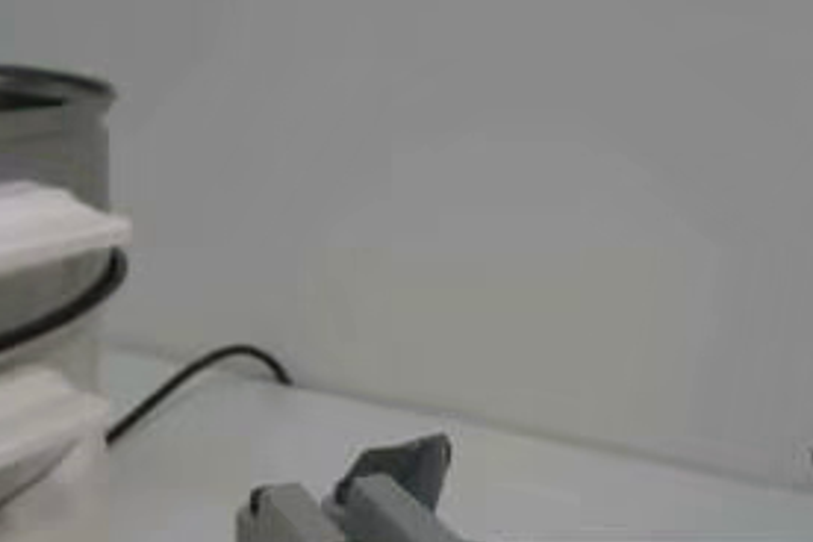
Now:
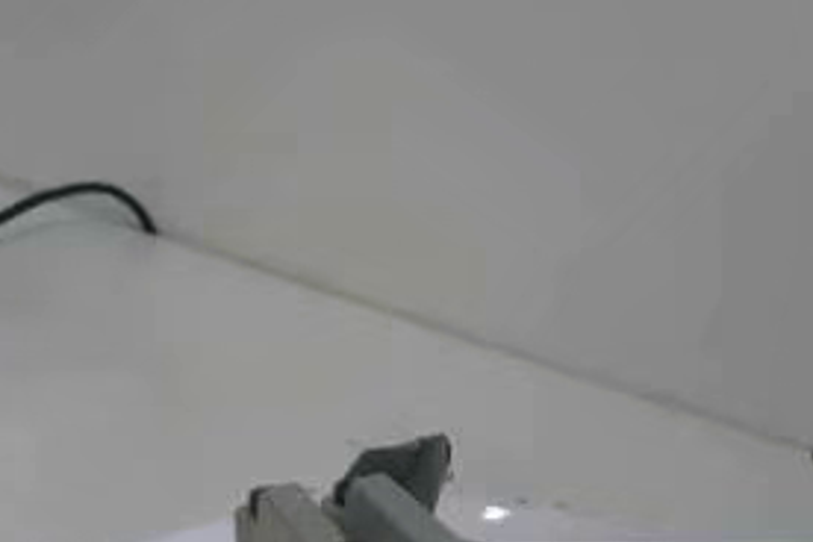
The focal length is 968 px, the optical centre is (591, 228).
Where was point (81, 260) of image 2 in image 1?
[232, 421]
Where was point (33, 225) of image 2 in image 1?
[189, 392]
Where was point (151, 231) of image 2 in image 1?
[286, 382]
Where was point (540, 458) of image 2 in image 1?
out of view
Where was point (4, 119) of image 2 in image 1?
[136, 290]
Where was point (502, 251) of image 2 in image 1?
[627, 365]
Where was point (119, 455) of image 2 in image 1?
out of view
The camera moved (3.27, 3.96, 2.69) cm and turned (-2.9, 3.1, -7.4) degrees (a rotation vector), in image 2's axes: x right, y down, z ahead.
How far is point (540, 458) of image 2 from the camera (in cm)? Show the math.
Match in image 1: out of view, so can't triangulate
Estimated depth ≈ 46.0 cm
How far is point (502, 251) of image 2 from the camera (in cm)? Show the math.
Match in image 1: (627, 365)
Lens distortion: small
Without the rotation = (627, 365) rotated by (2.9, -3.1, 7.4) degrees = (560, 316)
Disparity in y = 316 − 251 = 65 px
Pixels from centre = 316 − 228 = 88 px
Depth = (focal length × move down − pixels from centre × move ahead) / disparity = (968 × 3.96 − 88 × 2.69) / 65 = (3833.28 − 236.72) / 65 = 3596.56 / 65 = 55.3 cm
